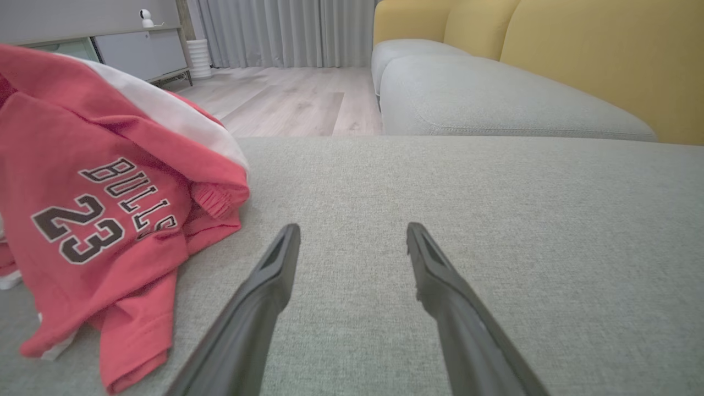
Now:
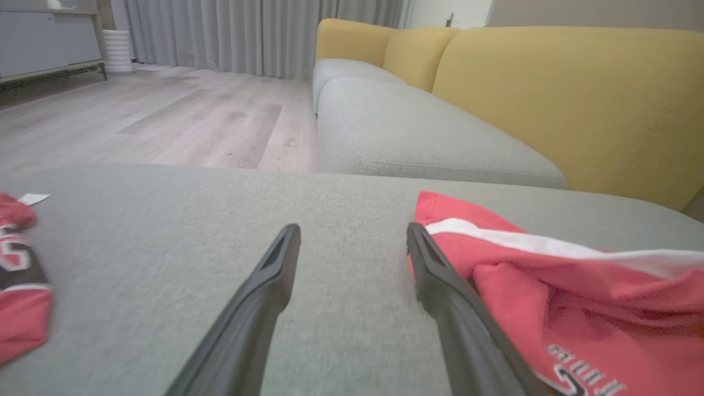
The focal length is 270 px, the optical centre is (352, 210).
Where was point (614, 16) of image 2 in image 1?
out of view
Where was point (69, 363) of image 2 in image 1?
[259, 239]
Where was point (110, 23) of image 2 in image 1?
[191, 35]
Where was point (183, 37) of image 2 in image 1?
[251, 39]
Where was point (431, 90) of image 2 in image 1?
[499, 58]
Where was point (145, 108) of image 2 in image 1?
[227, 106]
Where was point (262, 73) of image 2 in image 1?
[322, 65]
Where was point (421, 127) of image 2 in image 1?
[491, 93]
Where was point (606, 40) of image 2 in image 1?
out of view
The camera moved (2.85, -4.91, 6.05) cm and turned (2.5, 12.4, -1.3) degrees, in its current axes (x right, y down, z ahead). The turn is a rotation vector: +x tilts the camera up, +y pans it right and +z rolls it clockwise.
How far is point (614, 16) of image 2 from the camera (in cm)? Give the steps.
Match in image 1: out of view, so can't triangulate
Estimated depth ≈ 85.5 cm
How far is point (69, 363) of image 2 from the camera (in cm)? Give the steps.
Match in image 1: (259, 239)
Lens distortion: too large to triangulate
Estimated depth ≈ 12.7 cm
